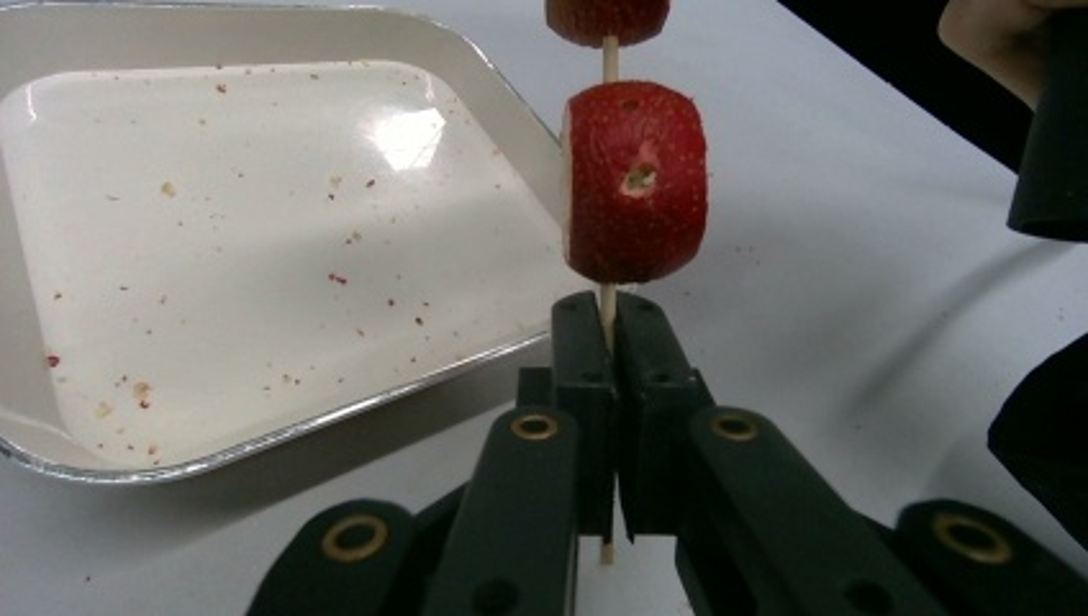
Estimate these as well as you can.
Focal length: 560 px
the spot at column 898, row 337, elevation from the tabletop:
0.0 cm.
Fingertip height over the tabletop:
3.7 cm.
